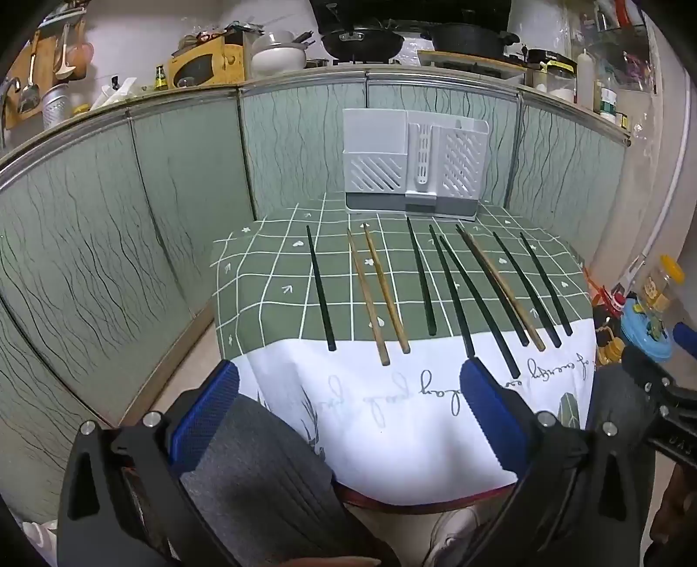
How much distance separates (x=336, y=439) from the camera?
177 millimetres

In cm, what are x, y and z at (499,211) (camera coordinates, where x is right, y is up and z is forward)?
(32.3, 16.7, 49.4)

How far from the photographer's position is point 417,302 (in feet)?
0.918

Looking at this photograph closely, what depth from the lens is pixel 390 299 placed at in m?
0.281

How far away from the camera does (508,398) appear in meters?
0.073

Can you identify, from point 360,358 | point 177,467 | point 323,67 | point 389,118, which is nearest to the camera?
point 177,467

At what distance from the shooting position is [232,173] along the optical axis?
828 millimetres

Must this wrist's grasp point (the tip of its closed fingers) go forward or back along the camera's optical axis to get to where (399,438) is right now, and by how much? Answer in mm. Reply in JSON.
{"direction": "forward", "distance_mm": 38}

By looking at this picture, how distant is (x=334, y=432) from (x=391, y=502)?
0.070 metres

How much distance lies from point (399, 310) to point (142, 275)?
2.216 ft

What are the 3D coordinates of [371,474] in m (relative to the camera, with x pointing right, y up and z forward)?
(0.016, -0.127, 0.152)

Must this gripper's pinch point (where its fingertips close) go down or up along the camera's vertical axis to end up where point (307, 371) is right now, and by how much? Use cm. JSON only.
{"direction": "down", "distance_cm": 3.5}

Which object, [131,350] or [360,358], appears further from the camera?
[131,350]

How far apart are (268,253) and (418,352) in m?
0.237

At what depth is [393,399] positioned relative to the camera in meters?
0.193

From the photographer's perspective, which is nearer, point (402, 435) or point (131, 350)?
point (402, 435)

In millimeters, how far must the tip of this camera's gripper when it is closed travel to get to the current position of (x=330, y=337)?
116

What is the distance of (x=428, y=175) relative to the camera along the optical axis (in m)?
0.398

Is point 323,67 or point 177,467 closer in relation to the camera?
point 177,467

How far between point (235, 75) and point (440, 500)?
1.357m

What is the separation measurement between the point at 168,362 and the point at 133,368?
143 mm

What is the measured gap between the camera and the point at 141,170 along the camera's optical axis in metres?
0.479

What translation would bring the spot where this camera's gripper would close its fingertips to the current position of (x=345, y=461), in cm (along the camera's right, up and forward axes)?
(-0.2, -9.0, 3.6)

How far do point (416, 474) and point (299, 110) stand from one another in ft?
2.988

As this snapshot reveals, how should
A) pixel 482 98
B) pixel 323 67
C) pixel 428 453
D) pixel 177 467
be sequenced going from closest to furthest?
pixel 177 467
pixel 428 453
pixel 482 98
pixel 323 67

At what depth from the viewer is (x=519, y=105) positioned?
488 mm

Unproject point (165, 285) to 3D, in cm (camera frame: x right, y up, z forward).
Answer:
(-53.4, 1.2, 65.3)
